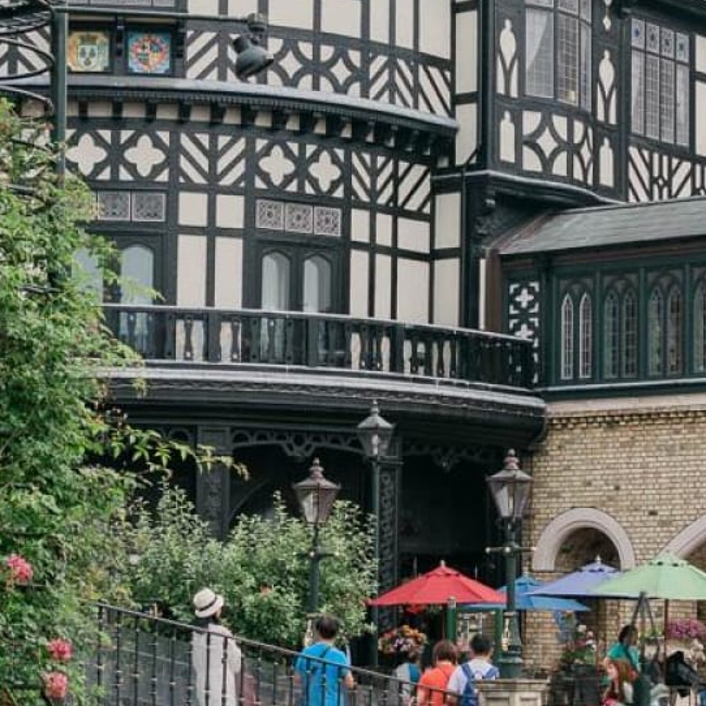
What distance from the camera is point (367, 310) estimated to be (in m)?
38.0

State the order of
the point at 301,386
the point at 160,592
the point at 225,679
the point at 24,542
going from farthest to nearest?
the point at 301,386 → the point at 160,592 → the point at 225,679 → the point at 24,542

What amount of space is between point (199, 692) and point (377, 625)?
13235 mm

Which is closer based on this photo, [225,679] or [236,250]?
[225,679]

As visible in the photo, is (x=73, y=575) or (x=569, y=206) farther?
(x=569, y=206)

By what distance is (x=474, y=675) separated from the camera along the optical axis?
2616cm

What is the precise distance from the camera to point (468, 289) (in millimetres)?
38826

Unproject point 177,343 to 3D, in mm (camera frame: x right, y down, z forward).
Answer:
(-2166, -121, 35758)

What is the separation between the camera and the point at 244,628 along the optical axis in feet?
95.5

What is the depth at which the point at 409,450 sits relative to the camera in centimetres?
3741

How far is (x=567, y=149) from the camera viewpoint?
40047mm

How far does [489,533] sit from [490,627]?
131cm

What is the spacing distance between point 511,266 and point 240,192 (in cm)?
419

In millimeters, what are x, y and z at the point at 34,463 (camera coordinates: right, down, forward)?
(-1683, 582, 15260)

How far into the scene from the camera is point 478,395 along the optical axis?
37.4 meters

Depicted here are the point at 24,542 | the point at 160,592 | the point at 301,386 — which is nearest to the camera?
the point at 24,542

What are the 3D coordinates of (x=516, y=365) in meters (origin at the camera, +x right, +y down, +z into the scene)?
(2.18, 0.16, 38.73)

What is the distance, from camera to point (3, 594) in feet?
49.2

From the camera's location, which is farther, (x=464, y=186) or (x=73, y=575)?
(x=464, y=186)

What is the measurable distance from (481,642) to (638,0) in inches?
691

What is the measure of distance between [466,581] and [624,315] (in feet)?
21.1

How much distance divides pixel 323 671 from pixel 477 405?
14014 mm

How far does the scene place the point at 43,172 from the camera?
1600 cm
